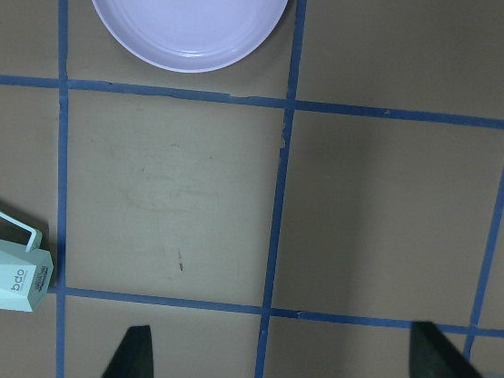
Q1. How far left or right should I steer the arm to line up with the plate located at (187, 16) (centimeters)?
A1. Left 7.3 cm

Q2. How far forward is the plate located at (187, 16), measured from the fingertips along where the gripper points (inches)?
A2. 11.3 in

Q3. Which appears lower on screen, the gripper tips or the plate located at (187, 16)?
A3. The gripper tips

